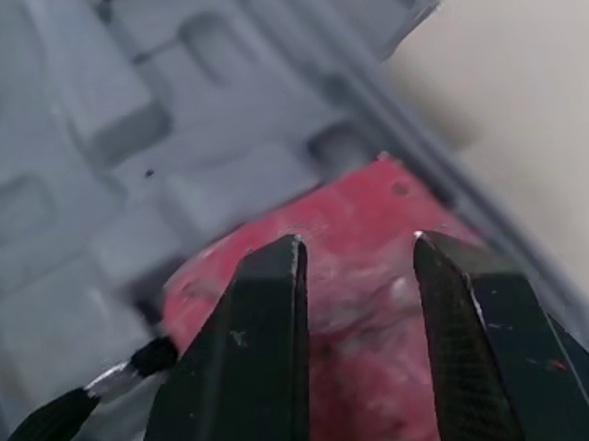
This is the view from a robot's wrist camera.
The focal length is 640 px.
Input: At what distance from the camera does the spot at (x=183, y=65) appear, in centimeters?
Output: Around 15.7 centimeters.
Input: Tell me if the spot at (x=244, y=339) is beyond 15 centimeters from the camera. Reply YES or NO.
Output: NO
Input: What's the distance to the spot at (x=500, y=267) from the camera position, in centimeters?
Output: Approximately 7.9 centimeters.
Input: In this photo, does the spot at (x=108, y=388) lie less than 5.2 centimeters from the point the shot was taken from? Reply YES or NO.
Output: NO
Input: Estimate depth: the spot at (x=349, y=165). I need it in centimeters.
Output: That's 14.4 centimeters.
